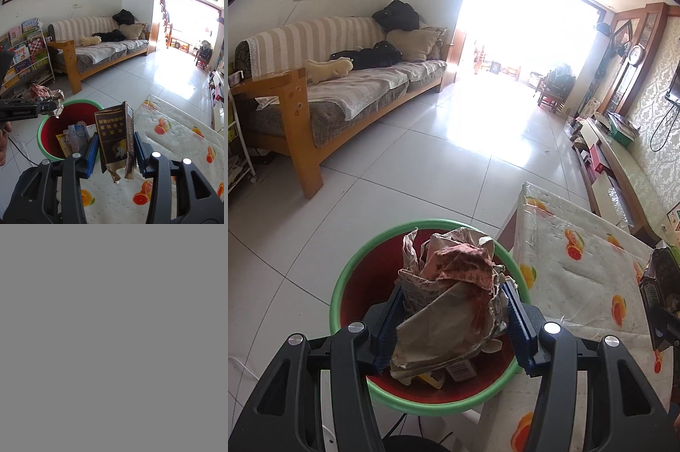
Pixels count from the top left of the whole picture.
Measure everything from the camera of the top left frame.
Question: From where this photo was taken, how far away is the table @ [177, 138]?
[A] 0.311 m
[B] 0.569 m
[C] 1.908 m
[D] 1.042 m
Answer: [A] 0.311 m

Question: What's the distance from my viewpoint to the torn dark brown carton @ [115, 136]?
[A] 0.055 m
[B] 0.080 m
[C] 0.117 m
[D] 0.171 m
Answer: [C] 0.117 m

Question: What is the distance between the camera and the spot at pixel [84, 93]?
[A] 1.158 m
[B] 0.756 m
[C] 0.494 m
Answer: [A] 1.158 m

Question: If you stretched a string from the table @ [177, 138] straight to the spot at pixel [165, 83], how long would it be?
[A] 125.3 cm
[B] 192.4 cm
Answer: [A] 125.3 cm

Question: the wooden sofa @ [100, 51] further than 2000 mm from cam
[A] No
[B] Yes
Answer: [A] No

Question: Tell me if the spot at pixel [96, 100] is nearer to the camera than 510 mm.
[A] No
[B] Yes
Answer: [A] No

